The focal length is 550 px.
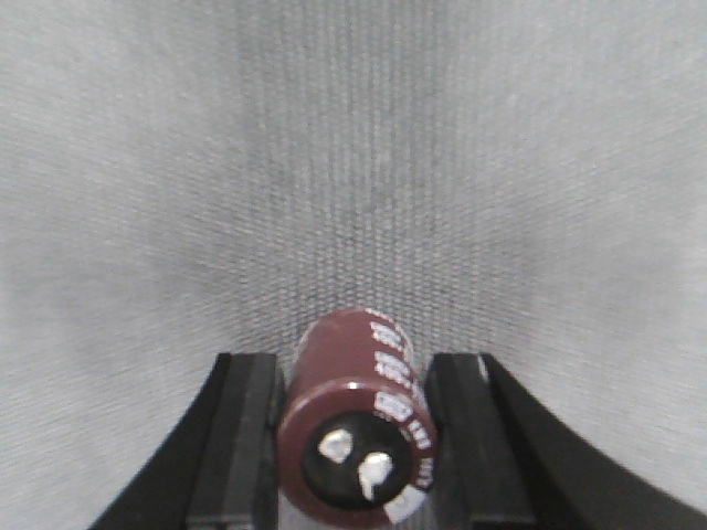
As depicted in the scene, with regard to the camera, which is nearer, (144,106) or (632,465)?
(144,106)

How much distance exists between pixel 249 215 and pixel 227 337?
1.24 inches

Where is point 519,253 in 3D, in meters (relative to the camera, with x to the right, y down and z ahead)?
(0.041, 0.001, 0.132)

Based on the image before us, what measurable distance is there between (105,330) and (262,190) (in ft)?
0.174

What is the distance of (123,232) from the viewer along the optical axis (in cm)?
13.1

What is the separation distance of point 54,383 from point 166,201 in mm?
56

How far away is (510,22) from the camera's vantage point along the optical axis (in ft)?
0.395

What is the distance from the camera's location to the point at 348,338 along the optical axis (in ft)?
0.360

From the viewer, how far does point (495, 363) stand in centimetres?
10.7

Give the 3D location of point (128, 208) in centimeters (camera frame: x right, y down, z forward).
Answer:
(-5.2, -1.0, 13.0)

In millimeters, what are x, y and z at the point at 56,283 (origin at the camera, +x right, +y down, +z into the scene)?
(-71, 8, 134)

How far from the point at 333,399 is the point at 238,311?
0.052 metres

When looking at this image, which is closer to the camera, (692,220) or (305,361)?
(305,361)

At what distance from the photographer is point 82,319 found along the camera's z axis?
13.6cm

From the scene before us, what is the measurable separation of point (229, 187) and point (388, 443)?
69 millimetres

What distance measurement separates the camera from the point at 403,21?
4.73 inches

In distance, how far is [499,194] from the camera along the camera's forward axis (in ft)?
0.423

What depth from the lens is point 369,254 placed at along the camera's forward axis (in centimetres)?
13.3

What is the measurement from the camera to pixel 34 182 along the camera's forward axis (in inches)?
5.06
